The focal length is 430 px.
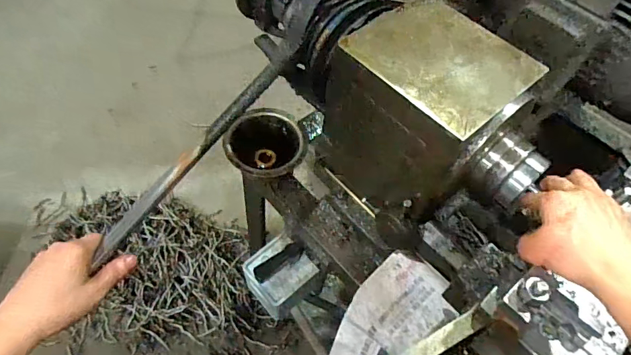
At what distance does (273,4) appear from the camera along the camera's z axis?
1.958 feet

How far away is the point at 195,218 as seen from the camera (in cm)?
137.2

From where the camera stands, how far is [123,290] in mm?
1255

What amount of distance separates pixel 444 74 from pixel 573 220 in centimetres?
18.4

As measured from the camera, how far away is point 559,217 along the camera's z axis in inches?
14.87

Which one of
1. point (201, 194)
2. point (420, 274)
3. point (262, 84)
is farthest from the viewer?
point (201, 194)

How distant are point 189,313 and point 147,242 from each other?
0.798 ft

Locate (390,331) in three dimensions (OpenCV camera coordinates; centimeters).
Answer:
(10.4, 21.6, 61.1)

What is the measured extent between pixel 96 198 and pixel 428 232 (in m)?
1.311

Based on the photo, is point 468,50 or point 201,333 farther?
point 201,333

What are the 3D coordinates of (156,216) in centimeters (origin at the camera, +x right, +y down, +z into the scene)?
(-48.3, 11.7, 127.6)

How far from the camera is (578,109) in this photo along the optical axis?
0.719 m

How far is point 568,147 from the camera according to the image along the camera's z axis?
82.5cm

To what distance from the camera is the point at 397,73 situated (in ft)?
1.451

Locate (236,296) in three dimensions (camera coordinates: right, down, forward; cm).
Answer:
(-23.9, 35.7, 127.7)

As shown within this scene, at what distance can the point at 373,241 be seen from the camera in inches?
26.45

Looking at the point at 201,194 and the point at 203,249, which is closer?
the point at 203,249

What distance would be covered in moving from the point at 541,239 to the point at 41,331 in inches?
16.84

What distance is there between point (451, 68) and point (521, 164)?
12.3cm

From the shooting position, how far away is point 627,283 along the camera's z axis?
331mm

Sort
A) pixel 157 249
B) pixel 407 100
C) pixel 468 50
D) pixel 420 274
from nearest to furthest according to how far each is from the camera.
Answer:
pixel 407 100, pixel 468 50, pixel 420 274, pixel 157 249

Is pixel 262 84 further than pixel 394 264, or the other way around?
pixel 394 264

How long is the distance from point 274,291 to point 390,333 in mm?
183
